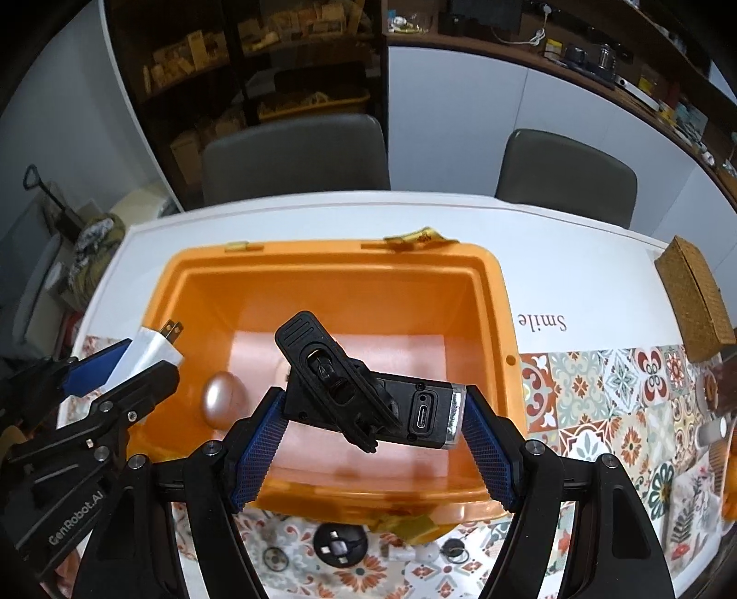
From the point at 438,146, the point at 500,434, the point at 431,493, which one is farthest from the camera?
the point at 438,146

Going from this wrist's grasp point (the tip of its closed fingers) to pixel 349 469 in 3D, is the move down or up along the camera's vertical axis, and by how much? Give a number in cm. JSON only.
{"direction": "down", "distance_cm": 11.5}

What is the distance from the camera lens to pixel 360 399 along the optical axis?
85 millimetres

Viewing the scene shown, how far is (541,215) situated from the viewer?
1.451ft

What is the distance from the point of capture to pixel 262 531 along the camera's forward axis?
225 mm

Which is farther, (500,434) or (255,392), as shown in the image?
(255,392)

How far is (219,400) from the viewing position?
0.250 metres

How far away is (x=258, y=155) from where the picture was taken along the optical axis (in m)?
0.445

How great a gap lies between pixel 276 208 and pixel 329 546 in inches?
19.65

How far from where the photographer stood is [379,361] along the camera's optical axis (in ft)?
1.004

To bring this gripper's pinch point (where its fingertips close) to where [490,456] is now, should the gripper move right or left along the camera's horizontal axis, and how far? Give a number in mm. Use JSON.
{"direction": "right", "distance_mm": 36}

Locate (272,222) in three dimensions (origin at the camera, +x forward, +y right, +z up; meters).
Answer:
(0.441, -0.169, 0.160)

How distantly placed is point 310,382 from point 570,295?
0.426 meters

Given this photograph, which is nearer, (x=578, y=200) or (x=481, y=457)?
(x=481, y=457)

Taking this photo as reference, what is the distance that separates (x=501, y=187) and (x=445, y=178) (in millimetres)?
432

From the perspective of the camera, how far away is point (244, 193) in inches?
19.20

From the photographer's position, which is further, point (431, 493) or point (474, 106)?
point (474, 106)

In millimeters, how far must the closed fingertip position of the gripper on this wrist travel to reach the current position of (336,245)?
129

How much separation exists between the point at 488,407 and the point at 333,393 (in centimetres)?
5.3

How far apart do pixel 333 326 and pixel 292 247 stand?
112 mm

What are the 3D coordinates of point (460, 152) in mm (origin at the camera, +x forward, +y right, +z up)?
(738, 270, 506)

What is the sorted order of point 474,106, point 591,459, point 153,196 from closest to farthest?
point 591,459
point 474,106
point 153,196

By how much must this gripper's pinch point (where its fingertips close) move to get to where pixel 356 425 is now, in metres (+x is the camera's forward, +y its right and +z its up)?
(-0.044, -0.006, 0.003)

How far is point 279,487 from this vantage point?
0.134m

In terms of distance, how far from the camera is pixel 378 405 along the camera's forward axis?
0.084m

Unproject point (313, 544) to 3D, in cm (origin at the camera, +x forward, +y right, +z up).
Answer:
(20.5, -5.7, -21.8)

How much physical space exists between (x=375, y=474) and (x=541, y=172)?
21.76 inches
